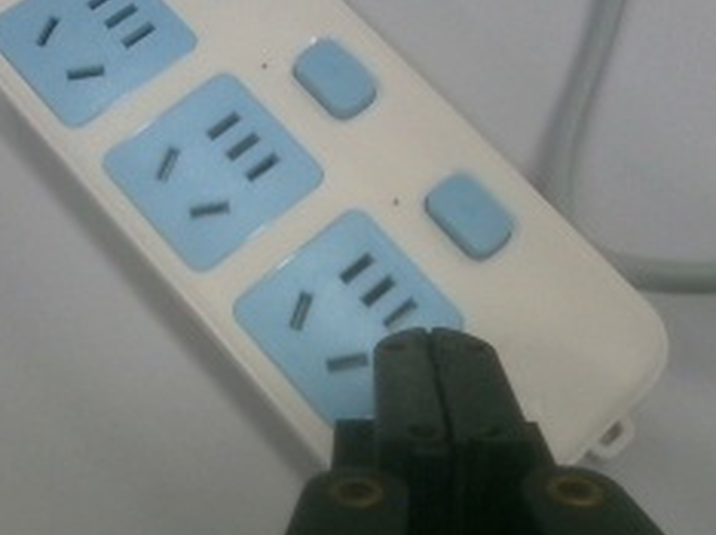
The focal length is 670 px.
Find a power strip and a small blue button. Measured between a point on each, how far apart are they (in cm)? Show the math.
Power strip: at (304, 188), depth ≈ 13.8 cm
Small blue button: at (331, 71), depth ≈ 14.4 cm
Offset across the image ≈ 2.7 cm
Depth offset = 14.4 − 13.8 = 0.6 cm
Total distance = √(offset across the image² + depth offset²) = √(2.7² + 0.6²) = 2.8 cm
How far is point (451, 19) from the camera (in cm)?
18.5
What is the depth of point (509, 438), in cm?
8.1
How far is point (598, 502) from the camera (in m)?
0.07
